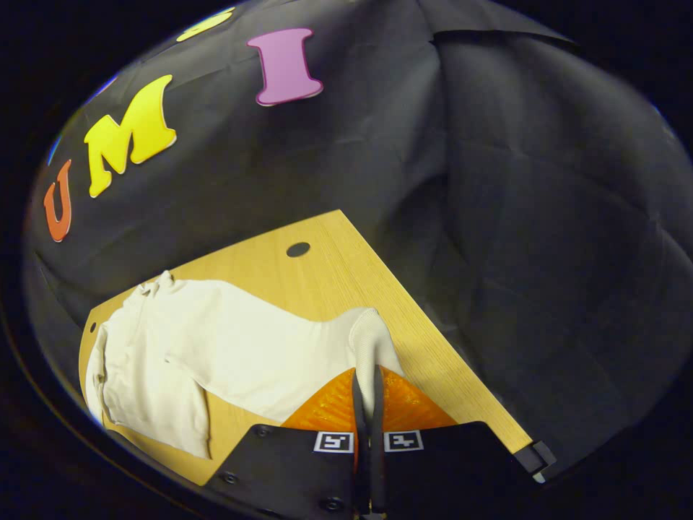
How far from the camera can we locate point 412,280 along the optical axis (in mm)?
860

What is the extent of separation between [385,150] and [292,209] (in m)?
0.306

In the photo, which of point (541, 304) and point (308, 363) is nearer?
point (308, 363)

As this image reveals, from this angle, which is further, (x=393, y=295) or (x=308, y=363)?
(x=393, y=295)

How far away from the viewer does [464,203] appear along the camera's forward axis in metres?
0.555

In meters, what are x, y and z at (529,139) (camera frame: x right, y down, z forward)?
(0.354, -0.281, 0.288)

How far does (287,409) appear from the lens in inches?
8.24

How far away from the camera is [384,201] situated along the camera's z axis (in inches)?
25.49

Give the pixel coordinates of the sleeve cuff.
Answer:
(370, 339)

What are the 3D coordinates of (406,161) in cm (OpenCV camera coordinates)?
(16.2, -31.3, 57.6)

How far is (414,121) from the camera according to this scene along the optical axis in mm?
503

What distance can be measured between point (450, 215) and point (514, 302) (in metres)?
0.340

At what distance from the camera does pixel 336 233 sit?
530mm

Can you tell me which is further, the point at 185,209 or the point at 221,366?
the point at 185,209

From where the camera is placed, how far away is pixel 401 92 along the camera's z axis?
446mm

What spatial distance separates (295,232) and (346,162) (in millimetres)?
244

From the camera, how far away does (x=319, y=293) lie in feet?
1.246

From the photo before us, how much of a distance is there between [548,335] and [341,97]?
2.773ft
